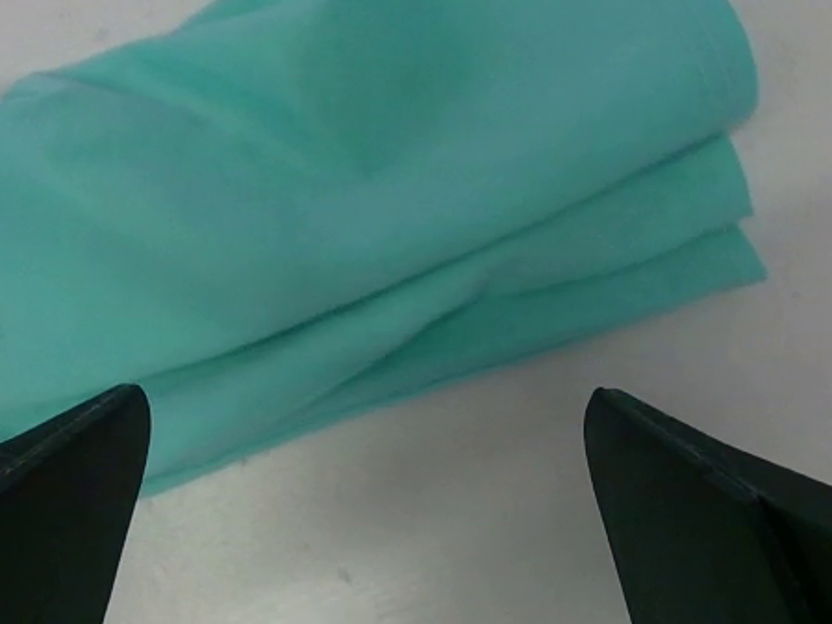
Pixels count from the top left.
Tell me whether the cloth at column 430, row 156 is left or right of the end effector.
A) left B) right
B
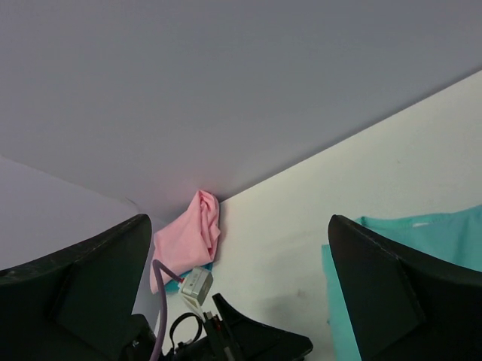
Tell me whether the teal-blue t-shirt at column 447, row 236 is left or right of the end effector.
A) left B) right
B
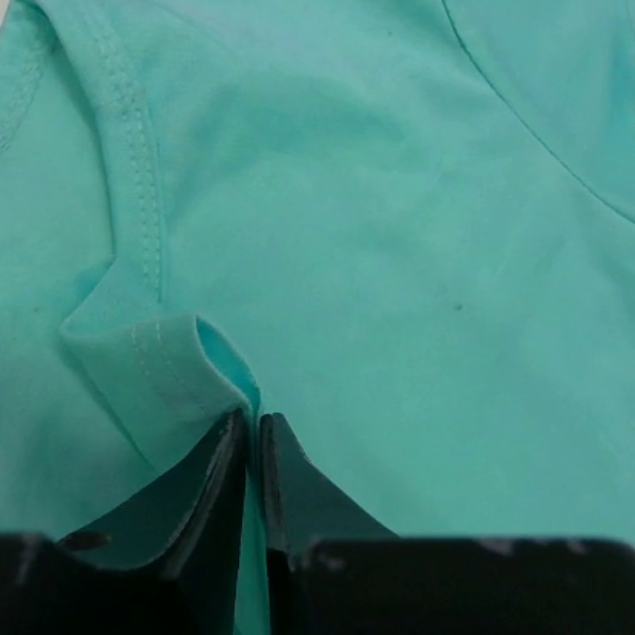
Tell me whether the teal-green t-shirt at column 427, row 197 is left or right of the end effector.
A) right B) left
A
